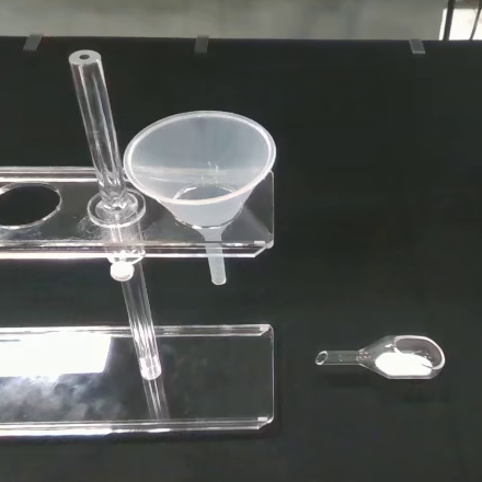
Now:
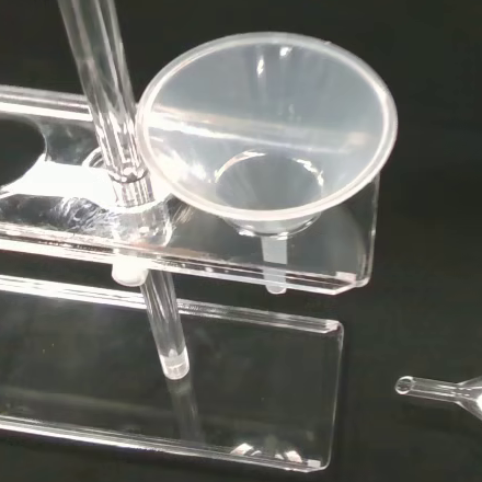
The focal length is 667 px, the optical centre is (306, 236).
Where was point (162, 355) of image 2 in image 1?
[140, 357]
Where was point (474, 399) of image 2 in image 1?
[371, 359]
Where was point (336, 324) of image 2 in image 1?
[268, 327]
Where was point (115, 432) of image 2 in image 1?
[108, 422]
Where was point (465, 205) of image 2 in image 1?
[352, 238]
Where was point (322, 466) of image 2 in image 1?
[269, 419]
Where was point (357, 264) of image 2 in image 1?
[265, 235]
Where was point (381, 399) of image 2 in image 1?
[306, 373]
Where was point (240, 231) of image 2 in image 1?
[191, 226]
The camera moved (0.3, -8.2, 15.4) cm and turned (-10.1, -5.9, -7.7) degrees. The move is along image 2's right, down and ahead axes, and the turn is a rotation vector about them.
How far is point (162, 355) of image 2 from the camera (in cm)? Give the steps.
In image 1: (140, 357)
Lens distortion: small
Without the rotation = (140, 357) rotated by (10.1, 5.9, 7.7) degrees = (207, 219)
Shift in y = 219 - 355 = -136 px
Pixels from centre = 219 - 236 = -17 px
Depth = (focal length * move down - pixels from centre * move ahead) / shift = (667 * (-8.2) - (-17) * 15.4) / (-136) = (-5469.4 - (-261.8)) / (-136) = -5207.6 / (-136) = 38.3 cm
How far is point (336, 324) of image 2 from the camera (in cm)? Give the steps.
In image 1: (268, 327)
Lens distortion: small
Without the rotation = (268, 327) rotated by (10.1, 5.9, 7.7) degrees = (333, 208)
Shift in y = 208 - 324 = -116 px
Pixels from centre = 208 - 236 = -28 px
Depth = (focal length * move down - pixels from centre * move ahead) / shift = (667 * (-8.2) - (-28) * 15.4) / (-116) = (-5469.4 - (-431.2)) / (-116) = -5038.2 / (-116) = 43.4 cm
